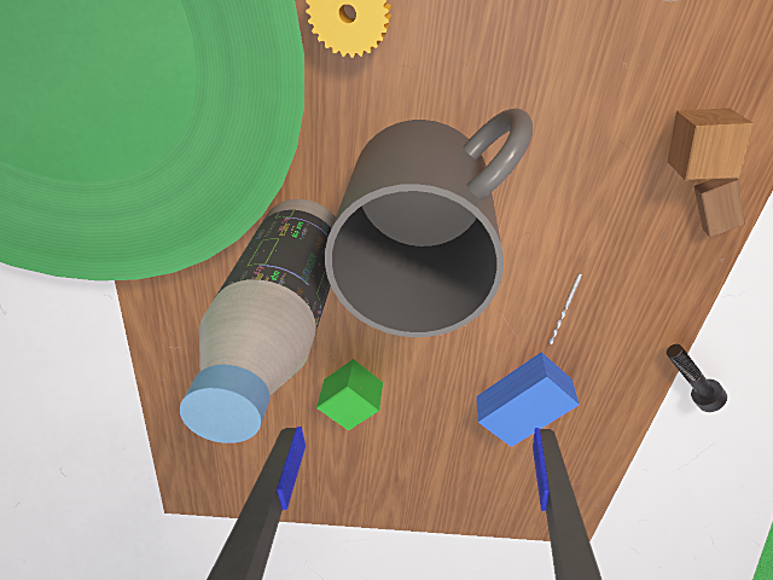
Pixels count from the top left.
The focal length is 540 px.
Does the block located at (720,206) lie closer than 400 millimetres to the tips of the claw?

yes

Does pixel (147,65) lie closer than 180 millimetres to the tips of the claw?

no

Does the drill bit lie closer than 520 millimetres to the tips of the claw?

yes

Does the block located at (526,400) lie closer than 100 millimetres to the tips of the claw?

no

